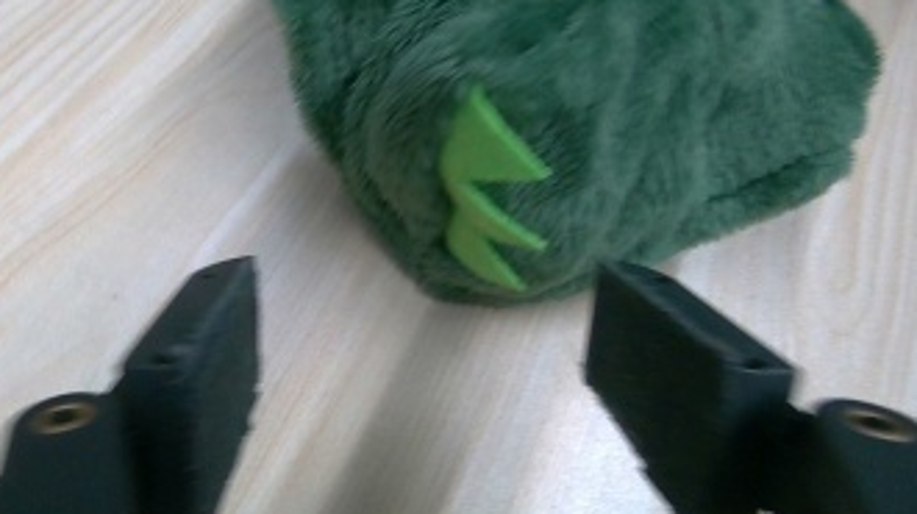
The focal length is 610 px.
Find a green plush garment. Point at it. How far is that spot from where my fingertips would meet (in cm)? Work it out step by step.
Where the fingertips would meet: pixel (423, 304), depth ≈ 11.4 cm
Green plush garment: pixel (582, 90), depth ≈ 11.2 cm
Forward = object depth − fingertip depth = 11.2 − 11.4 = -0.2 cm
Right of the fingertips ≈ 3.0 cm
Down from the fingertips ≈ -4.0 cm
Total distance = √(forward² + right² + down²) = √((-0.2)² + 3.0² + (-4.0)²) = 5.0 cm
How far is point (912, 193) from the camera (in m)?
0.188
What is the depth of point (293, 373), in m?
0.143
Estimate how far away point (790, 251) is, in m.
0.173
